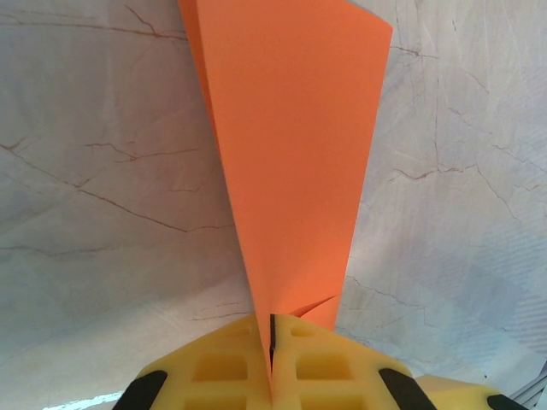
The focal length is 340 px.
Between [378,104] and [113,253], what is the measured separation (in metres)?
0.101

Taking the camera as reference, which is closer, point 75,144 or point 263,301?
point 75,144

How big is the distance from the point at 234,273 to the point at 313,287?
1.50 inches

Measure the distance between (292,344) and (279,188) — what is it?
0.052 metres

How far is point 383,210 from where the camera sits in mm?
145

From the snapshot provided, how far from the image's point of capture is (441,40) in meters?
0.130

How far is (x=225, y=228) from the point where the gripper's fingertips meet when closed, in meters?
0.033

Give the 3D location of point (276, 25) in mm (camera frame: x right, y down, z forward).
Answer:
(2, -49, 91)

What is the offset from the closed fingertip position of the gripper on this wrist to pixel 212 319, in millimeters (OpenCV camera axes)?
(-20, 3, 20)

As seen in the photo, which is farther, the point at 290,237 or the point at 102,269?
the point at 290,237

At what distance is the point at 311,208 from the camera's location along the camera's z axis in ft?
0.393

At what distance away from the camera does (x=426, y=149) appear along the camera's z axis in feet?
0.483

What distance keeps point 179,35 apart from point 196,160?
31mm

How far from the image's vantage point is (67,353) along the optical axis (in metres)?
0.089

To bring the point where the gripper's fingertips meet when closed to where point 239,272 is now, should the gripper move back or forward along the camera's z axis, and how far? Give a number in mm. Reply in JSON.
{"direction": "forward", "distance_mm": 20}

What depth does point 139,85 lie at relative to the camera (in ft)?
0.256

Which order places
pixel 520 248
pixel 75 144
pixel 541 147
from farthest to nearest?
pixel 520 248 > pixel 541 147 > pixel 75 144

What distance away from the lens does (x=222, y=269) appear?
10.9 centimetres

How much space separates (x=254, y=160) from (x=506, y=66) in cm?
14.5

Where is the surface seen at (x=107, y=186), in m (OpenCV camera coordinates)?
(-0.039, -0.005, 0.081)

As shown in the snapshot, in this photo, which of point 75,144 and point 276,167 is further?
point 276,167

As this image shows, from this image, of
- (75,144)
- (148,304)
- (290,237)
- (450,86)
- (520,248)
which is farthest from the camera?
(520,248)

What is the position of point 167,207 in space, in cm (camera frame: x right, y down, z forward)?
(-2.8, 0.0, 9.1)

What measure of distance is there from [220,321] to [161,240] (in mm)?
40

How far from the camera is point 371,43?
0.364 ft

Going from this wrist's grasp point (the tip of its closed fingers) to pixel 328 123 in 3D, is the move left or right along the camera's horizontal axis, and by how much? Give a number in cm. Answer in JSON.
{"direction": "right", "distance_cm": 1.9}

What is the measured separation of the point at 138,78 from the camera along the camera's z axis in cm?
7.7
